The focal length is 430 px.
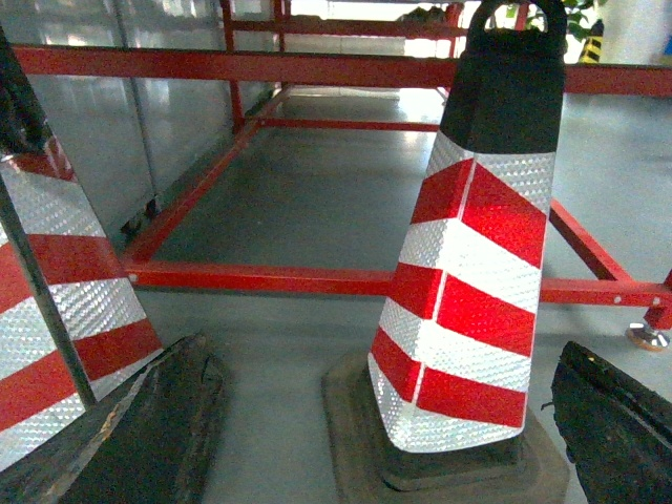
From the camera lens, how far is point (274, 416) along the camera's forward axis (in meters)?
0.744

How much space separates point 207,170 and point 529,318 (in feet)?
3.908

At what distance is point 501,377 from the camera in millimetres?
564

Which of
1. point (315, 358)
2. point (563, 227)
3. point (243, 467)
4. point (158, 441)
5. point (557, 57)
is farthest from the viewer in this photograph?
point (563, 227)

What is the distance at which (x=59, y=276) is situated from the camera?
0.444 meters

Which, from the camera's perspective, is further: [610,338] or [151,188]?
[151,188]

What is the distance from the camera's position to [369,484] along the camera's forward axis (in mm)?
628

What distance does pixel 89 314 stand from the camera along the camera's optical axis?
47.5cm

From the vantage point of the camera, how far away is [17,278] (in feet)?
1.284

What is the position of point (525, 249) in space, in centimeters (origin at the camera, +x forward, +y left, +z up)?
(48.3, -20.6, 1.5)

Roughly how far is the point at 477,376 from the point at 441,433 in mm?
101

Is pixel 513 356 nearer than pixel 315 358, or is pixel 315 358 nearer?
pixel 513 356

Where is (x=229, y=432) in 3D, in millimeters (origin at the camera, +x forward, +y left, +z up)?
(715, 195, -288)

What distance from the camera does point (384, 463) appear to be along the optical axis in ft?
2.073

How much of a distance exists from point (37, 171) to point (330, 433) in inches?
21.75

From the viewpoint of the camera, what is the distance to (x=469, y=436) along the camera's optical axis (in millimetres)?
599

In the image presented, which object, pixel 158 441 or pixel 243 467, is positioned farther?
pixel 243 467

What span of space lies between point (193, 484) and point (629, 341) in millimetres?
933

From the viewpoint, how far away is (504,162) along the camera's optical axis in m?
0.437

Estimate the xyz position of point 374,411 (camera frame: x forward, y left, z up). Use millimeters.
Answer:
(706, -49, -249)

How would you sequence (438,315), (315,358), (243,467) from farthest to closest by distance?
(315,358) → (243,467) → (438,315)

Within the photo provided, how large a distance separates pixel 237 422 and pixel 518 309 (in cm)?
50.2

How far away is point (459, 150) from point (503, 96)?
0.216 ft
